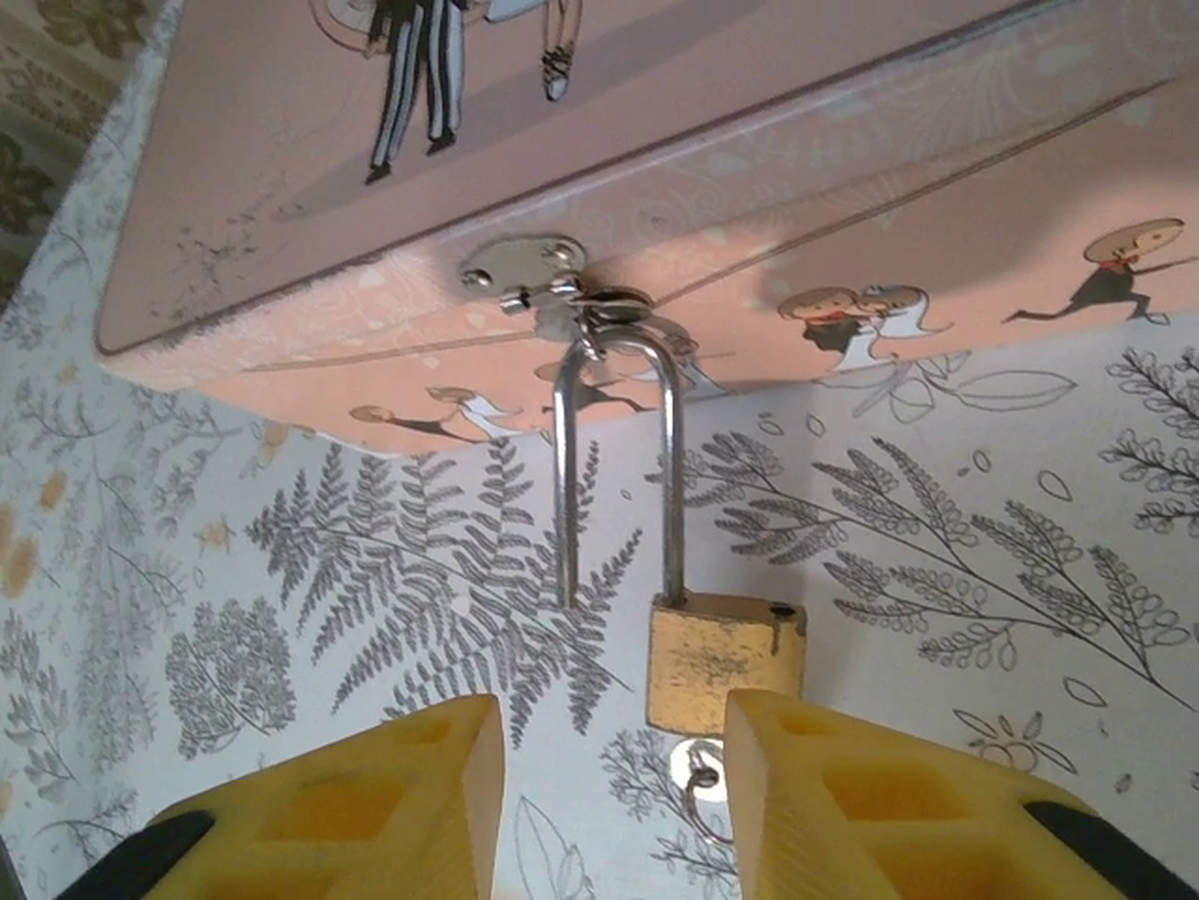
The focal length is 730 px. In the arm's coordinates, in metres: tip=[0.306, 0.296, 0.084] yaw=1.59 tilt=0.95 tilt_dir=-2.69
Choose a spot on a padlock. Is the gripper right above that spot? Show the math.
Padlock: pixel (714, 642)
Where the gripper would land: (786, 731)
Offset right in the image ≈ -0.003 m
Offset up in the image ≈ 0.015 m
Image right, in the arm's axes = (cos(yaw), sin(yaw)) = (cos(1.59), sin(1.59)) = (-0.019, 1.000)
Image up, in the arm's axes = (-sin(yaw), cos(yaw)) = (-1.000, -0.019)
Move = offset right · image right + offset up · image up = -0.003 · (-0.019, 1.000) + 0.015 · (-1.000, -0.019) = (-0.015, -0.003) m
New position = tip + move = (0.306, 0.296) + (-0.015, -0.003) = (0.291, 0.293) m
Length of the move = √((-0.015)² + (-0.003)²) = 0.015 m
Lined up (within 0.02 m)? 0.015 < 0.02, so yes
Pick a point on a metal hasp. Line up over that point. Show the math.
Metal hasp: pixel (606, 338)
Where the gripper would land: (786, 731)
Offset right in the image ≈ -0.006 m
Offset up in the image ≈ 0.065 m
Image right, in the arm's axes = (cos(yaw), sin(yaw)) = (cos(1.59), sin(1.59)) = (-0.019, 1.000)
Image up, in the arm's axes = (-sin(yaw), cos(yaw)) = (-1.000, -0.019)
Move = offset right · image right + offset up · image up = -0.006 · (-0.019, 1.000) + 0.065 · (-1.000, -0.019) = (-0.065, -0.007) m
New position = tip + move = (0.306, 0.296) + (-0.065, -0.007) = (0.241, 0.289) m
Length of the move = √((-0.065)² + (-0.007)²) = 0.065 m
Lined up to begin with (within 0.02 m)? 0.065 ≥ 0.02, so no
